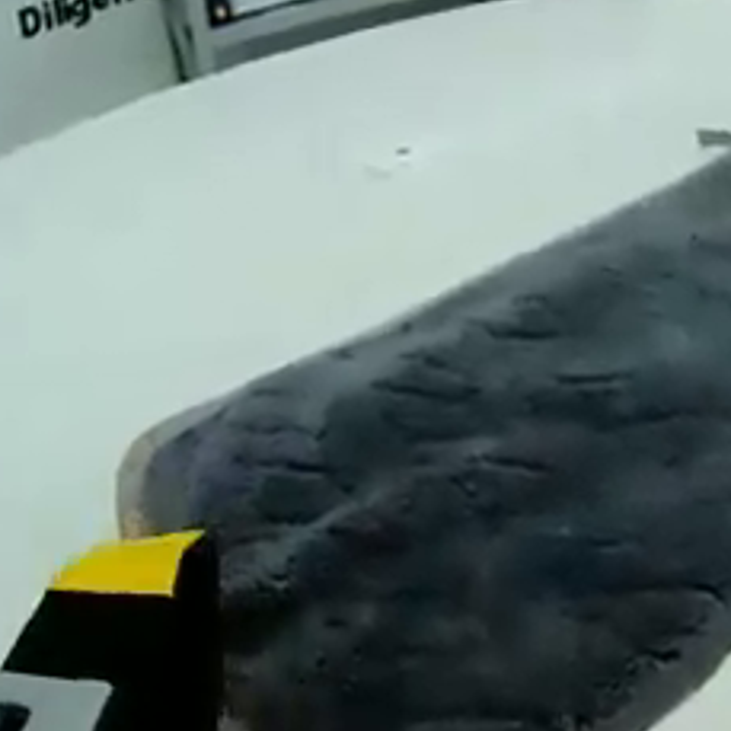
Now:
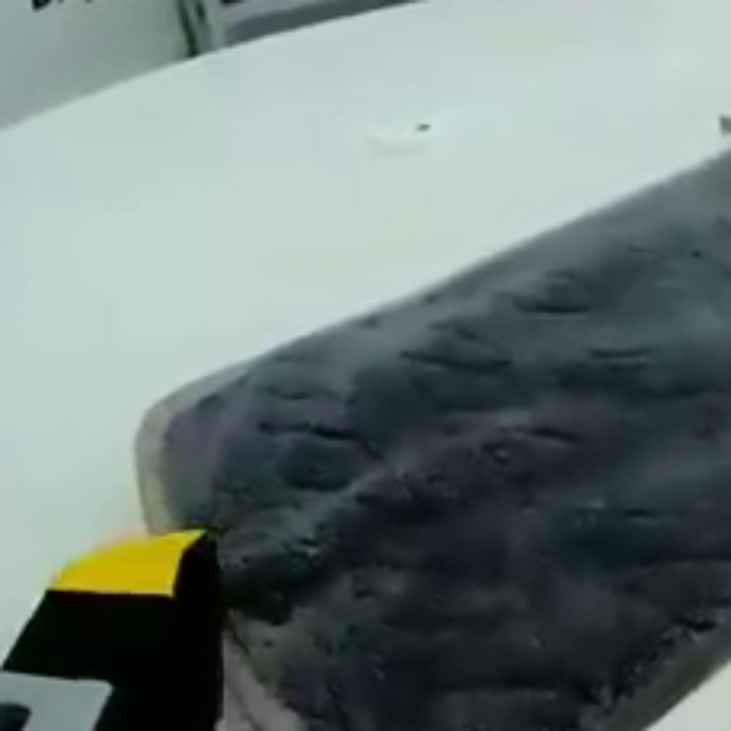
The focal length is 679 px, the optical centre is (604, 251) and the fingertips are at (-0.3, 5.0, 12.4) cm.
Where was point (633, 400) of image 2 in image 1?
[603, 425]
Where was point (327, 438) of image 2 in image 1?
[299, 472]
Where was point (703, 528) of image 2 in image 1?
[667, 555]
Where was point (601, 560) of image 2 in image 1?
[566, 588]
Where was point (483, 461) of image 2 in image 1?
[452, 491]
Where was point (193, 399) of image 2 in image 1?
[172, 434]
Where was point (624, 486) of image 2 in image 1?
[591, 514]
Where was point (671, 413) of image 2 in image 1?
[641, 438]
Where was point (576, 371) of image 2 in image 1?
[546, 398]
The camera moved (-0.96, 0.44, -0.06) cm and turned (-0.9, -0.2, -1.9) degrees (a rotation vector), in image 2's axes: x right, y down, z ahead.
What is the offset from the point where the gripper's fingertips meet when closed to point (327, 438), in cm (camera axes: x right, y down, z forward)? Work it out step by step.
Match in image 1: (299, 472)
Lens distortion: too large to triangulate
Depth: about 16.8 cm
Right of the camera: about -7.5 cm
Down from the camera: about 5.1 cm
From the fingertips = (right, down, depth) - fingertips = (-7.5, 5.1, 16.8) - (-0.3, 5.0, 12.4) = (-7.2, 0.1, 4.4) cm
Is that point where the fingertips would close? no
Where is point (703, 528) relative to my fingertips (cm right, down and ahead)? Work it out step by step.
Match in image 1: (667, 555)
Lens distortion: noticeable, but triangulation still works here
Without the rotation = (667, 555) rotated by (0.9, 0.2, 1.9) degrees = (659, 544)
Parallax in x = 659 - 703 = -44 px
Pixels from centre = 659 - 604 = 55 px
Depth = (focal length * move right - pixels from centre * move ahead) / parallax = (679 * (-0.96) - 55 * (-0.06)) / (-44) = (-651.84 - (-3.3)) / (-44) = -648.54 / (-44) = 14.7 cm
Right of the camera: about 2.3 cm
Down from the camera: about 6.5 cm
From the fingertips = (right, down, depth) - fingertips = (2.3, 6.5, 14.7) - (-0.3, 5.0, 12.4) = (2.6, 1.5, 2.3) cm
Is that point where the fingertips would close? no
